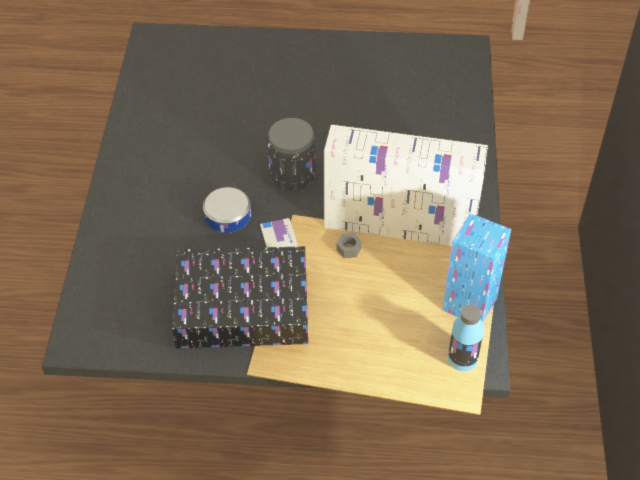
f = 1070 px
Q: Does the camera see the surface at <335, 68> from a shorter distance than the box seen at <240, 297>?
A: No
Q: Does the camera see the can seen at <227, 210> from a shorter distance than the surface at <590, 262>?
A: Yes
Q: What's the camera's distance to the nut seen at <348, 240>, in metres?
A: 1.90 metres
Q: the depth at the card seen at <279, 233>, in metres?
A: 1.92 metres
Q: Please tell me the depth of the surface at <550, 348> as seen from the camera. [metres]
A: 2.51 metres
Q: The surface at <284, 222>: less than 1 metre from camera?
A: No
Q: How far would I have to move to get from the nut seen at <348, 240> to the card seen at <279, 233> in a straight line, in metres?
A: 0.13 metres
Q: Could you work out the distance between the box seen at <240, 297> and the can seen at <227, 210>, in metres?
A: 0.21 metres
